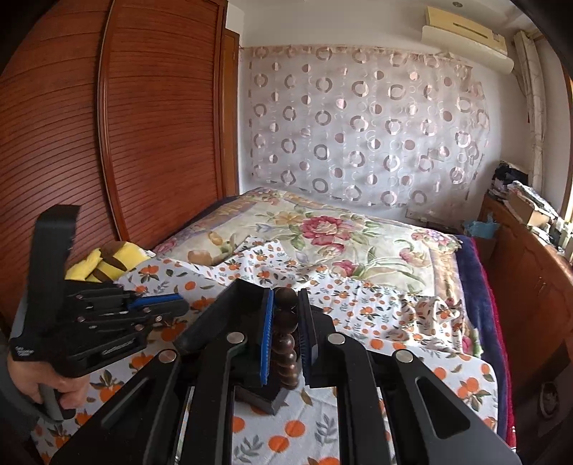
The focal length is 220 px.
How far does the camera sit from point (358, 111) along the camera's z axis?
1570 mm

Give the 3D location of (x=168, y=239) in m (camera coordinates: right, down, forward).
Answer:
(-0.522, -0.007, 0.890)

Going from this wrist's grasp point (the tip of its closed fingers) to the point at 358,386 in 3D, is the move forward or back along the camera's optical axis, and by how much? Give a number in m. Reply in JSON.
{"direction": "back", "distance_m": 0.075}

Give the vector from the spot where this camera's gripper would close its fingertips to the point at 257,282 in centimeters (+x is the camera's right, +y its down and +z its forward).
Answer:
(-9.7, 10.7, 62.5)

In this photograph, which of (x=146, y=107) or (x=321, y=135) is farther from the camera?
(x=321, y=135)

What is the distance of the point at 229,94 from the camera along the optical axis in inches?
68.60

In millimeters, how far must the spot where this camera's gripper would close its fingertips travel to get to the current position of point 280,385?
101

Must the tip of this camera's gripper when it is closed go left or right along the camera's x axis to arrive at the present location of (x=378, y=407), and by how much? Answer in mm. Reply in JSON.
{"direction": "right", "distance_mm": 25}

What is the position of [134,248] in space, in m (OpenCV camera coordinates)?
(-0.462, 0.020, 0.562)

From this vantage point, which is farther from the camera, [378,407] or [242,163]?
[242,163]

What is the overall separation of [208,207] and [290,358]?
1229 millimetres

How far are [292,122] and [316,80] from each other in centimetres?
47.3

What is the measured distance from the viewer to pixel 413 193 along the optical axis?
5.557 feet

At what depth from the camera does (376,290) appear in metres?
0.722

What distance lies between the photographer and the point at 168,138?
85.7cm

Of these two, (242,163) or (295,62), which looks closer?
(295,62)

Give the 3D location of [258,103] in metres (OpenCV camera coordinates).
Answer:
(-0.269, -1.359, 1.864)

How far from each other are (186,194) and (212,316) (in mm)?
995

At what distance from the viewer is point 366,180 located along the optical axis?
72.37 inches

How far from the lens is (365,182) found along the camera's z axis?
1.854 metres

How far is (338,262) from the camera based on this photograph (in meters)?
0.867

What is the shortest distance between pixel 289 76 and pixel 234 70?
0.578 meters

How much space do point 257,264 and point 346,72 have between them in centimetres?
176.2

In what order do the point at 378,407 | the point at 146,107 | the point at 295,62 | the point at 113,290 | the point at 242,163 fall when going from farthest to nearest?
the point at 242,163 → the point at 295,62 → the point at 146,107 → the point at 113,290 → the point at 378,407

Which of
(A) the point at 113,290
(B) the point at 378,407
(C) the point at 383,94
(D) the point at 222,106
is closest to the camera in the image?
(B) the point at 378,407

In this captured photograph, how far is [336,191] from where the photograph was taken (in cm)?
200.2

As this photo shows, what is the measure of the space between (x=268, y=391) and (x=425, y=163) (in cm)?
199.1
